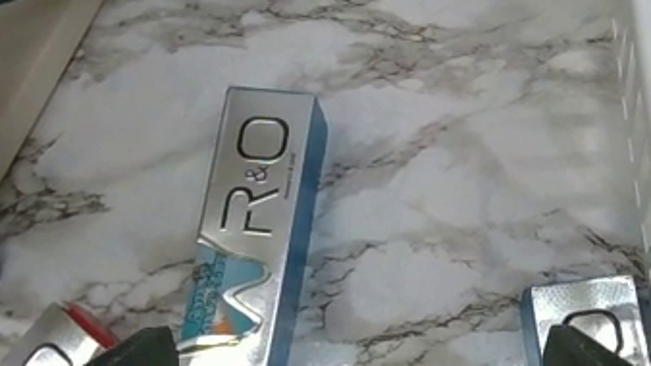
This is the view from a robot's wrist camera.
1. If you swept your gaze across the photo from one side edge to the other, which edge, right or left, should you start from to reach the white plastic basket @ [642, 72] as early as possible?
right
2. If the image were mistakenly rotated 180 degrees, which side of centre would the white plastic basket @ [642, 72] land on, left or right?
left
